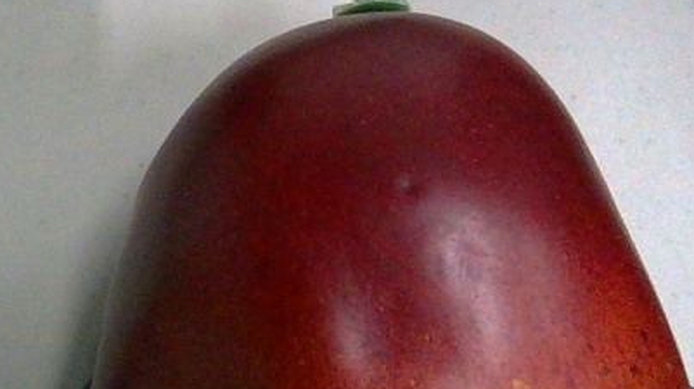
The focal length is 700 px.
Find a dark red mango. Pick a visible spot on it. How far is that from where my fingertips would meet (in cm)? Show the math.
Where the fingertips would meet: pixel (367, 330), depth ~ 10.0 cm
Dark red mango: pixel (402, 315), depth ~ 6.0 cm
Forward = object depth - fingertip depth = 6.0 - 10.0 = -4.0 cm
Right of the fingertips ~ 0.0 cm
Down from the fingertips ~ -1.0 cm
Total distance = sqrt(forward**2 + right**2 + down**2) = sqrt((-4.0)**2 + 0.0**2 + (-1.0)**2) = 4.1 cm
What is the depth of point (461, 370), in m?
0.059
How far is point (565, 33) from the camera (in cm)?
12.1
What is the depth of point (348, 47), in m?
0.074
